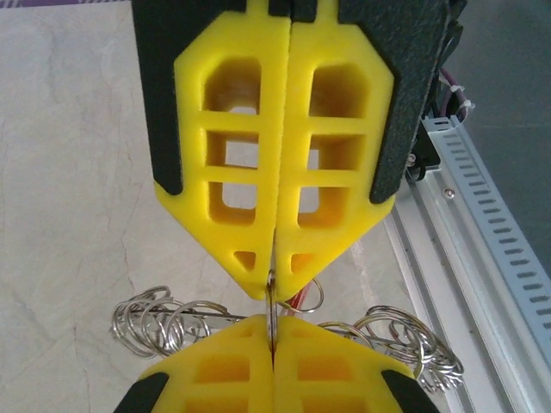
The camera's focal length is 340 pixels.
how far away is the rail located at 483,214 from the camera in this shot
Answer in centimetres. Roughly is fine. Number only.
Answer:
33
please estimate depth for the spot at pixel 27,280
Answer in centimetres. Roughly is fine. Number only.
Answer:
29
If I drew a straight line from the spot at pixel 29,286 to the rail located at 483,214, how long would it be, in centimetres? Roughly is fine. Number only.
Answer:
42
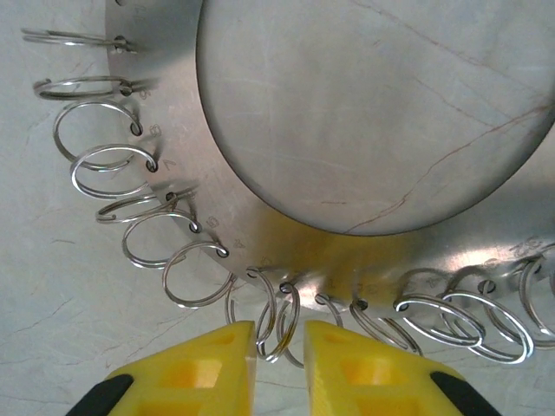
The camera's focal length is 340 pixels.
how far away is the spot at pixel 193,185 from the camera in this shot
Answer in centimetres. Roughly is fine. Number only.
Answer:
11
please estimate depth for the spot at pixel 546,238
Answer in centimetres. Roughly is fine. Number only.
Answer:
9
If I drew a straight line from the spot at pixel 411,332 to the spot at pixel 166,401, how long would it be, in centimetres? Roughly is fine. Number only.
Answer:
8
